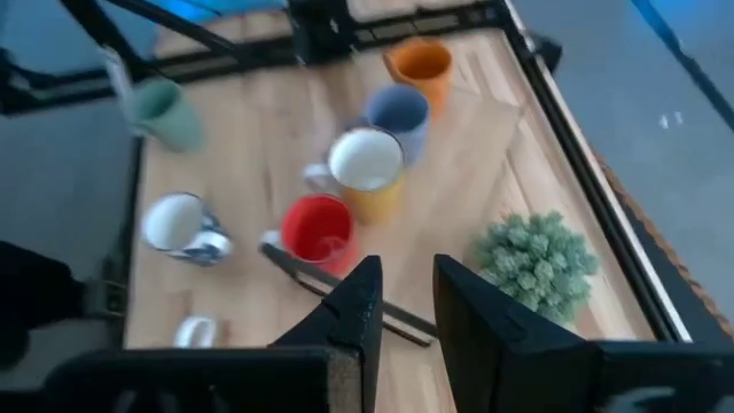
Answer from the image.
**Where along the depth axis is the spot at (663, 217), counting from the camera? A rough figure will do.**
approximately 144 cm

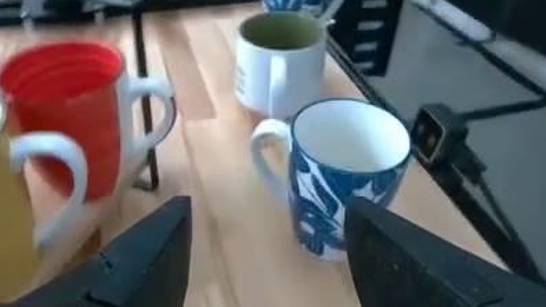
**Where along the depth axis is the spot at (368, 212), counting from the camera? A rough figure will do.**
approximately 10 cm

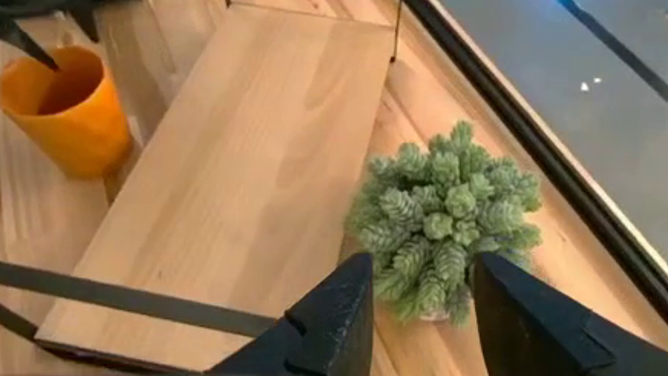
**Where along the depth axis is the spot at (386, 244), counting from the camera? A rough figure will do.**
approximately 33 cm

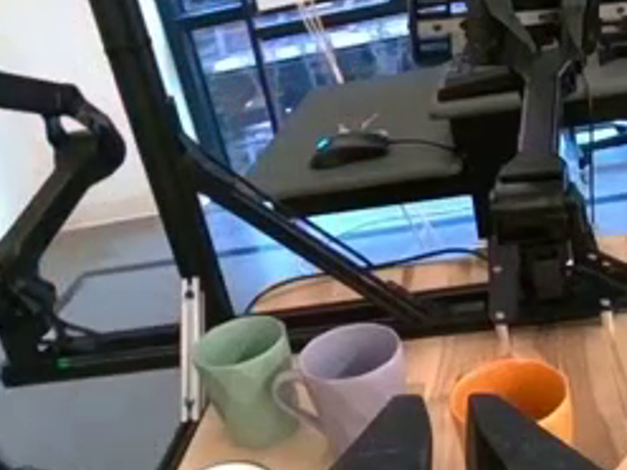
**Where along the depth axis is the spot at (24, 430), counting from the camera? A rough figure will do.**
approximately 258 cm

